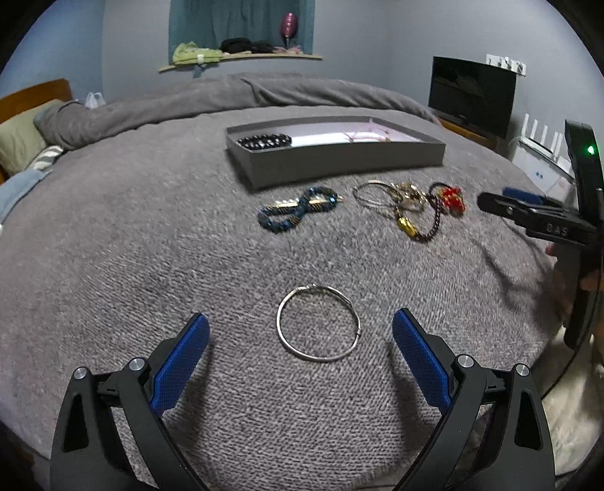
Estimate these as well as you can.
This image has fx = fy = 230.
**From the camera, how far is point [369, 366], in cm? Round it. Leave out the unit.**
11

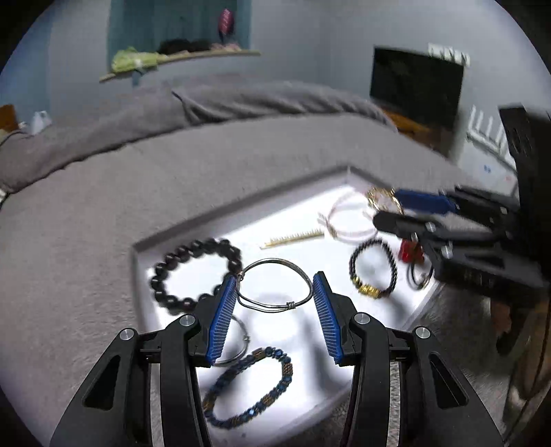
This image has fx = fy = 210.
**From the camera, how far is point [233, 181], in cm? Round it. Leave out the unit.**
31

